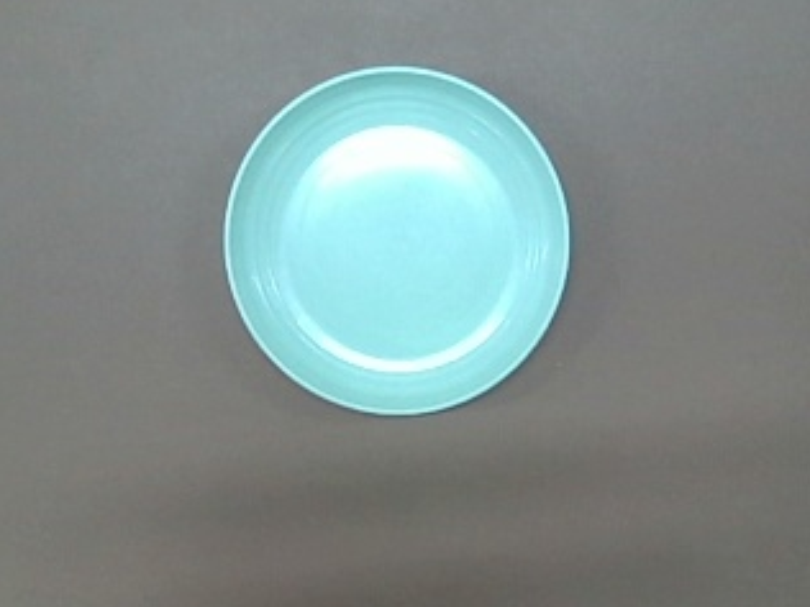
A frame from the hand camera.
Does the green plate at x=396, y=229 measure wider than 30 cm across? no
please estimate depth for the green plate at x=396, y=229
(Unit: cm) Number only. 58.3
